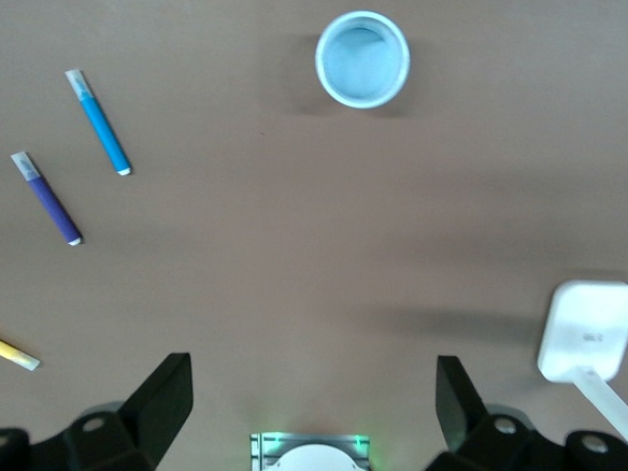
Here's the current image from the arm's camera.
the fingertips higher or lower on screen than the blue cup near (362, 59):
lower
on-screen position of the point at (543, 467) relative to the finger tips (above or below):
below
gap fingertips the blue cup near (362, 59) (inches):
16.1
